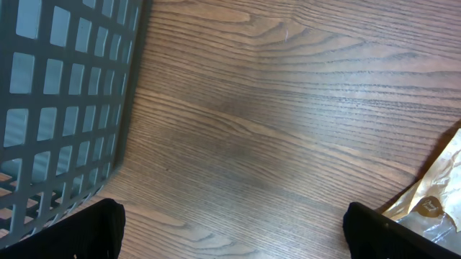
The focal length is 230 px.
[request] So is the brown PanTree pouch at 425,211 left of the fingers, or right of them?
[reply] right
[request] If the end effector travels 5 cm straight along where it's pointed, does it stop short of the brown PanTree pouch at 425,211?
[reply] yes
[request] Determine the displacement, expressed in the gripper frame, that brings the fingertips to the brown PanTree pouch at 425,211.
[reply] right 20.1 cm; down 11.0 cm; forward 10.8 cm
